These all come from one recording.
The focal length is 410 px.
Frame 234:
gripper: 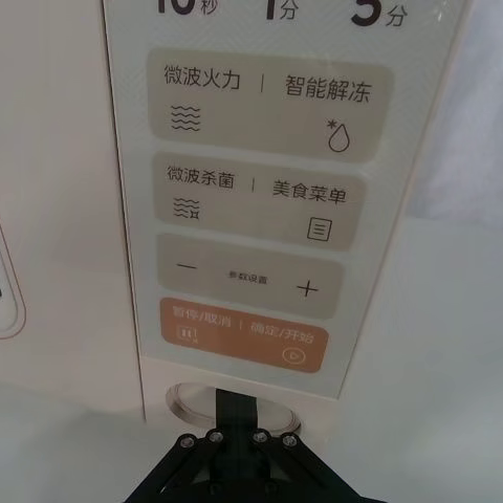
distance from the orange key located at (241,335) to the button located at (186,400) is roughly 0.052m
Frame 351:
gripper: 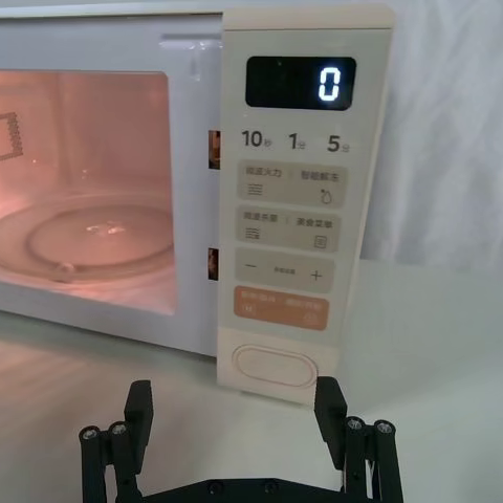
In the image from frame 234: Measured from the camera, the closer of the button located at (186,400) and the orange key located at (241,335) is the orange key.
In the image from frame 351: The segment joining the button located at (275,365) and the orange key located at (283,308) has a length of 0.046m.
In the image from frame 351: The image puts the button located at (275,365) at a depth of 0.276m.
